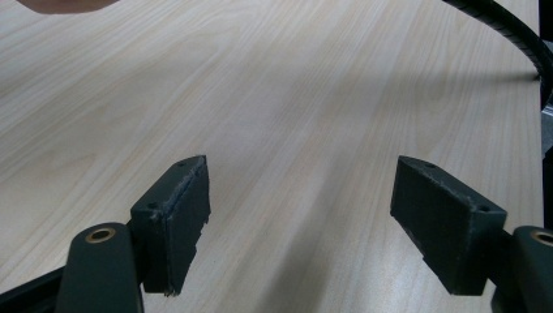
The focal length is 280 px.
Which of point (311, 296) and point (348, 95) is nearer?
point (311, 296)

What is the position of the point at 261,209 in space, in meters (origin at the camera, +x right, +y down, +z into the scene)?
(-0.008, 0.028, 0.149)

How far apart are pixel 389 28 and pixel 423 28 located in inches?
1.23

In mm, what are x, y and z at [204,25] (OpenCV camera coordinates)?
(-59, -107, 231)

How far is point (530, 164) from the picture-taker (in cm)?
17.4

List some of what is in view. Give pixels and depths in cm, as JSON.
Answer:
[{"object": "counter", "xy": [274, 98], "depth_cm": 19.1}]

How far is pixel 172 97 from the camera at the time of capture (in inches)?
7.35

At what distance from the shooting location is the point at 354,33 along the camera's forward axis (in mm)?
237

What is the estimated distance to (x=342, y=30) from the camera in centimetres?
23.7

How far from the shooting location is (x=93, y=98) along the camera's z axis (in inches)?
7.17

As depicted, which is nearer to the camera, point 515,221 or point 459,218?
point 459,218

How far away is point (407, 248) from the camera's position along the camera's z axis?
0.465 feet

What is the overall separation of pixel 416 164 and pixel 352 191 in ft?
0.232

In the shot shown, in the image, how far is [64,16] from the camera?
0.226 meters

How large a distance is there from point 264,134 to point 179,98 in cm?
6.3

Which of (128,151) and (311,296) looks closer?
(311,296)

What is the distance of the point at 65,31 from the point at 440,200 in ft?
0.889

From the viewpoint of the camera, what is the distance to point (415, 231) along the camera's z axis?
0.285 feet
